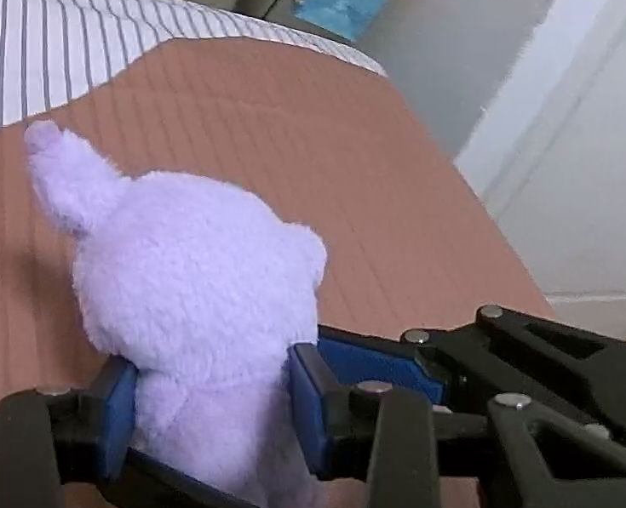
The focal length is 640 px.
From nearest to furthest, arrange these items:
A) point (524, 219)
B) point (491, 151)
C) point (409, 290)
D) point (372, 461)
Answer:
point (372, 461) < point (409, 290) < point (491, 151) < point (524, 219)

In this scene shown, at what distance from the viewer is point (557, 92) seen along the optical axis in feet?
2.43

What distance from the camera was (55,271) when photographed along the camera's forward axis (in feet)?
0.74

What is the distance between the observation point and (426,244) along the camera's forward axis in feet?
1.14

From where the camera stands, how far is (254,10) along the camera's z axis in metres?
1.20

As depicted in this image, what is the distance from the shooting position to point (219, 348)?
5.46 inches

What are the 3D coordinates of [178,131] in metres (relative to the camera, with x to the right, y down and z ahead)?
(-0.069, -0.064, 0.322)

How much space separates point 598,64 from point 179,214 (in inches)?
29.00

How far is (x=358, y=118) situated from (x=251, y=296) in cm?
29.5

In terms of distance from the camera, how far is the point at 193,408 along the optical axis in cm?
13.4

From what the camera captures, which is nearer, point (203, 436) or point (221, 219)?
point (203, 436)

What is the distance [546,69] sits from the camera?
0.70 meters

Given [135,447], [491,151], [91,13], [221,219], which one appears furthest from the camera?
[491,151]

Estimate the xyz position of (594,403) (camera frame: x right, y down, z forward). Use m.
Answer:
(0.069, 0.036, 0.139)

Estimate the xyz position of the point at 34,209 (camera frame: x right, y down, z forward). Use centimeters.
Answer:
(-11.3, -1.8, 24.1)

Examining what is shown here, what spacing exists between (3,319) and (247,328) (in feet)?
0.35

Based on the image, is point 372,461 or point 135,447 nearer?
point 372,461

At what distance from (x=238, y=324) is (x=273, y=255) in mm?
25

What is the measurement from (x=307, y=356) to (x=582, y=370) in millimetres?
71

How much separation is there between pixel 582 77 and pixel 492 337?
26.55 inches

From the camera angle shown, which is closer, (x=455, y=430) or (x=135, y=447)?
(x=455, y=430)

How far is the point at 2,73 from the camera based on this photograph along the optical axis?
0.29 metres

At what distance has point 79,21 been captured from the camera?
0.34m
